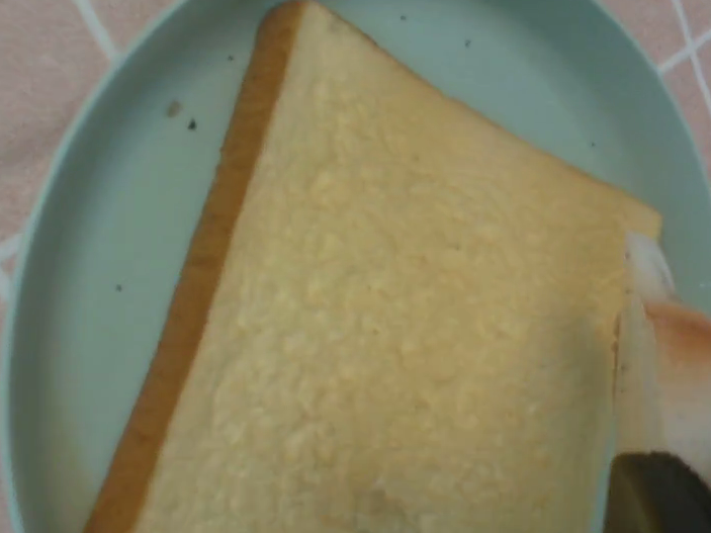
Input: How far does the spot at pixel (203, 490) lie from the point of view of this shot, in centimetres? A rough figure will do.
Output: 17 centimetres
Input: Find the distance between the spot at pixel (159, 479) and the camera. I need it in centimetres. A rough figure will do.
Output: 16 centimetres
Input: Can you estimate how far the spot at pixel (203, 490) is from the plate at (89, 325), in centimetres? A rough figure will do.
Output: 4 centimetres
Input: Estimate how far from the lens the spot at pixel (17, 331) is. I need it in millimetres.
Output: 157 millimetres
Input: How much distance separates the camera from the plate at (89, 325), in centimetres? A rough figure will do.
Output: 18 centimetres
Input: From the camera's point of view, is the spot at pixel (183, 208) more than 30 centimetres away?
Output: no
